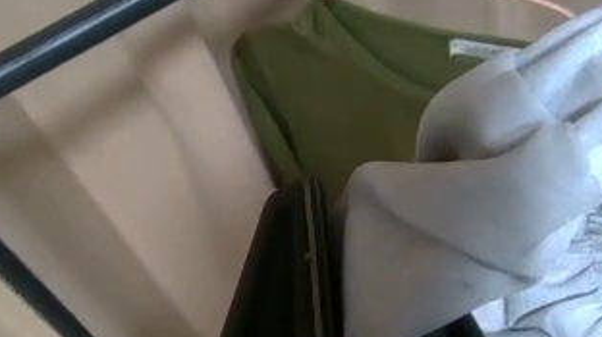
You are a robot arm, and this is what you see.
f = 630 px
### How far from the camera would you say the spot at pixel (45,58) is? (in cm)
about 37.0 cm

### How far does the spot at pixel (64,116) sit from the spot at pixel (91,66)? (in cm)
about 6.6 cm

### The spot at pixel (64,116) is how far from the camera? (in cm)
about 62.9 cm

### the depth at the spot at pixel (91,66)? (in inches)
about 23.5 in

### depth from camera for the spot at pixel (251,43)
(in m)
about 0.608 m

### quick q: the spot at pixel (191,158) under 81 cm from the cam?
yep

